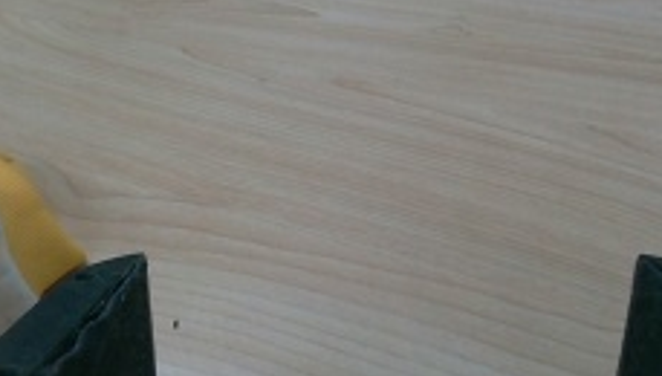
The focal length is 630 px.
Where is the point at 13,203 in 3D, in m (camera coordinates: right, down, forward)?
(-0.108, 0.006, 0.212)

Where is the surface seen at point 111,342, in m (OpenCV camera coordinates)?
(-0.028, 0.020, 0.080)

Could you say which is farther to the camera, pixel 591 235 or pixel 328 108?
pixel 328 108

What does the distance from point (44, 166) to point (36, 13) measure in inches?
5.93

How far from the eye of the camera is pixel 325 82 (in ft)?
0.997

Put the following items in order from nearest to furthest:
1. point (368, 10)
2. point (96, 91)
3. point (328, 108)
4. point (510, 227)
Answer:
point (510, 227), point (328, 108), point (96, 91), point (368, 10)

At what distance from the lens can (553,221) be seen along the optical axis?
0.745ft

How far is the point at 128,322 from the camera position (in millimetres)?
86

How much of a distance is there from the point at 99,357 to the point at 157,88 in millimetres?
255

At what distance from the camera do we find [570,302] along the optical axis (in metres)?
0.201

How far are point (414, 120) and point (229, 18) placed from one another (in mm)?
138

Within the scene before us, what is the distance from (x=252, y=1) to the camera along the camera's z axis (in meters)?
0.368

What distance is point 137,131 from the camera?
0.291 meters

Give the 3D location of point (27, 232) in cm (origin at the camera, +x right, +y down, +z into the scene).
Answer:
(-10.4, 1.6, 21.5)

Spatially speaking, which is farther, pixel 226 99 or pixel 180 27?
pixel 180 27

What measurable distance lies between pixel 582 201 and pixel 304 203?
0.104m

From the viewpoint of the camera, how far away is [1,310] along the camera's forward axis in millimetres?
203

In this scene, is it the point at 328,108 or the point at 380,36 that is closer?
the point at 328,108

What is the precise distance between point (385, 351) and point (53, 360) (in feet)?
0.461

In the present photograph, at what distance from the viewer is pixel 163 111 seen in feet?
0.987

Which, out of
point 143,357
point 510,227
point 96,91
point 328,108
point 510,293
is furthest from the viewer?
point 96,91

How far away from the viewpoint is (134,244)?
24.0 cm

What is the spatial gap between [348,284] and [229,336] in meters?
0.044
